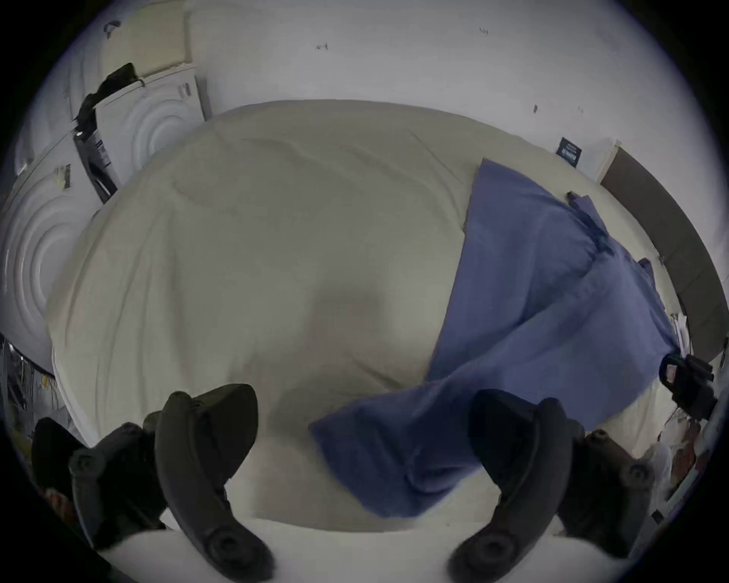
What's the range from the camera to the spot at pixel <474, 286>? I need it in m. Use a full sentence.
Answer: The spot at pixel <474, 286> has a depth from the camera of 0.157 meters.
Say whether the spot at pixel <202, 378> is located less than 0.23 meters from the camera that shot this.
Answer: Yep
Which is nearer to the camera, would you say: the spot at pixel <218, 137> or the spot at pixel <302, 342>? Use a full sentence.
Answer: The nearer to the camera, of the spot at pixel <218, 137> and the spot at pixel <302, 342>, is the spot at pixel <302, 342>.
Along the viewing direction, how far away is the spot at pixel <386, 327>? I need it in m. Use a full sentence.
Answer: The distance between the lens and the spot at pixel <386, 327> is 0.134 meters.
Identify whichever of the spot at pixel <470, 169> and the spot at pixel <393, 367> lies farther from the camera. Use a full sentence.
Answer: Looking at the spot at pixel <470, 169> and the spot at pixel <393, 367>, the one further back is the spot at pixel <470, 169>.
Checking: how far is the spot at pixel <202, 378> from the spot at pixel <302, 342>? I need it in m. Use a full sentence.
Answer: The vector from the spot at pixel <202, 378> to the spot at pixel <302, 342> has a length of 0.076 meters.
